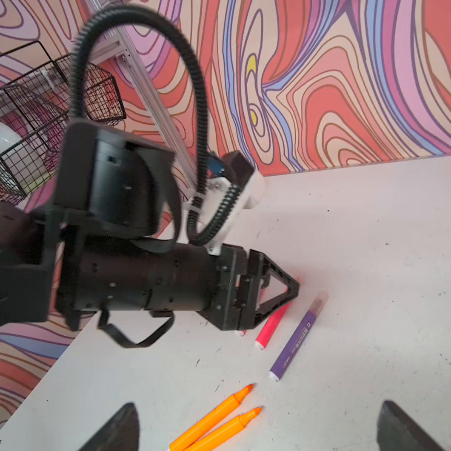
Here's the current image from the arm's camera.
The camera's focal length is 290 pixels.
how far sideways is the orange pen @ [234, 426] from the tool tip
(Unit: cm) 2.7 cm to the left
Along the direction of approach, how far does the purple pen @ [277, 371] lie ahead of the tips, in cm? 20.2 cm
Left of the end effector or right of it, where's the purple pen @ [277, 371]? Right
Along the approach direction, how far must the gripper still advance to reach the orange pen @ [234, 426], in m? 0.155 m
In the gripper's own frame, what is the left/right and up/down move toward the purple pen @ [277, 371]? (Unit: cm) 2.4 cm to the right; 19.8 cm down
